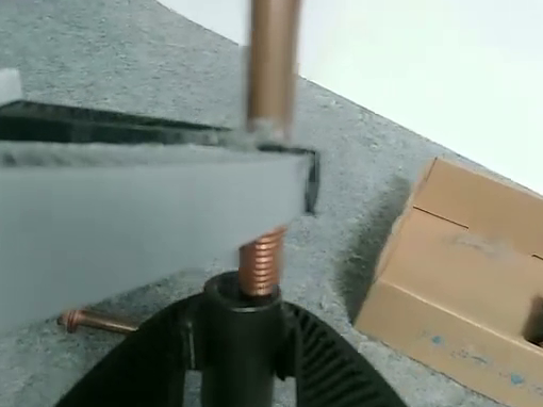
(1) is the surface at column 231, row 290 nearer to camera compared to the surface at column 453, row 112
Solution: Yes
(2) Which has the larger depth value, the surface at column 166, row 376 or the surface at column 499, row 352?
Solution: surface at column 499, row 352
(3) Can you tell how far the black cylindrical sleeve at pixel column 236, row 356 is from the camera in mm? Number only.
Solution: 111
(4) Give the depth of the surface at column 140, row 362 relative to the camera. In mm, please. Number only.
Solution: 98
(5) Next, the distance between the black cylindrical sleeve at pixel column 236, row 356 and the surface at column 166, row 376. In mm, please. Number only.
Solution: 22
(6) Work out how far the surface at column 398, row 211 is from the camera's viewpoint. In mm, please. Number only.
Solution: 427
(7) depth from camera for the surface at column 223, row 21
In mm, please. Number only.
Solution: 660
